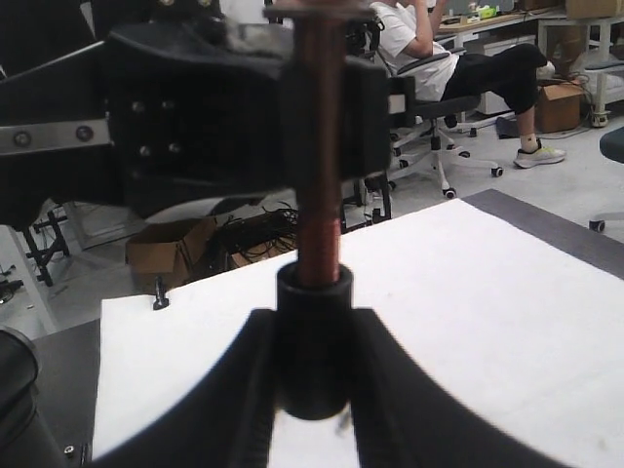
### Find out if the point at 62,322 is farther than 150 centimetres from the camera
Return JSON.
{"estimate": true}

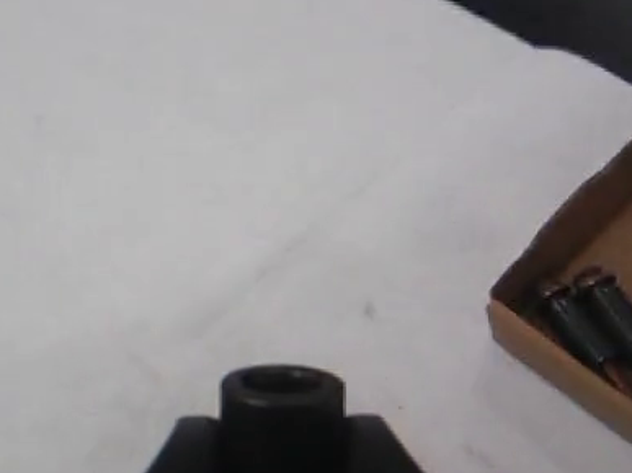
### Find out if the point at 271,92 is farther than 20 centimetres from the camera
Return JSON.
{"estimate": true}

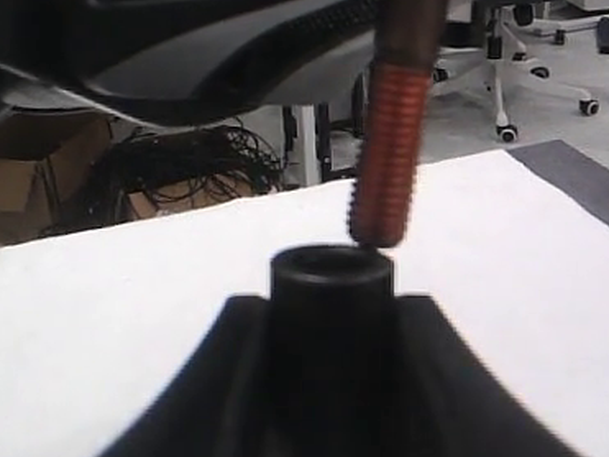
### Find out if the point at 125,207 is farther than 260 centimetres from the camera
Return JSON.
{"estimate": false}

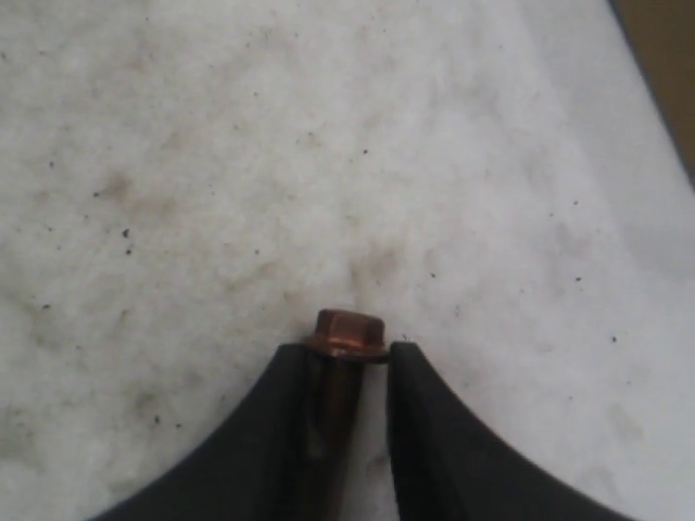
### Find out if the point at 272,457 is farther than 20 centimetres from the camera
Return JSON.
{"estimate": false}

